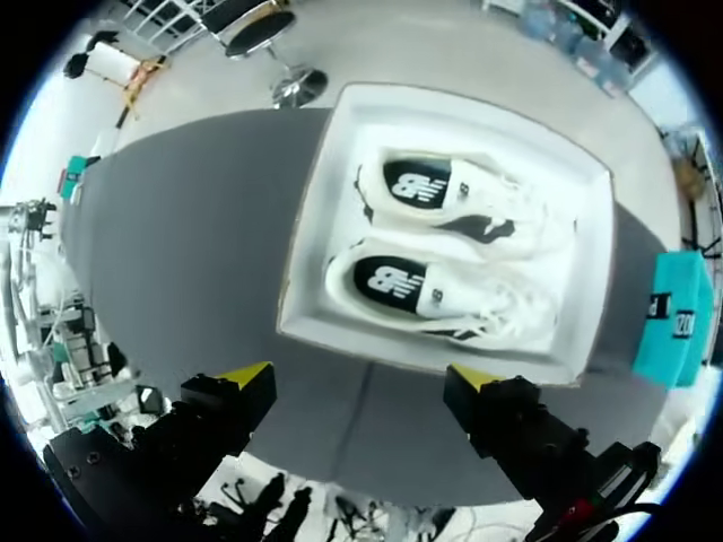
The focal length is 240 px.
The camera sees the dark insoles at 411,185 at a depth of ten inches.
Comparing the point at 400,440 with the point at 454,200, the nearer to the camera is the point at 454,200.
From the point at 397,338 to the dark insoles at 411,185 it is seven inches.
Straight-line distance, the point at 502,244 to the point at 454,200: four inches.
Between the point at 287,384 and the point at 473,211, the one closer to the camera is the point at 473,211.
The point at 397,338 is at a depth of ten inches.
Straight-line distance, the point at 287,384 to the point at 268,92: sixty-four inches.
The straight-line distance between the point at 473,211 and the point at 400,440 is fourteen inches.
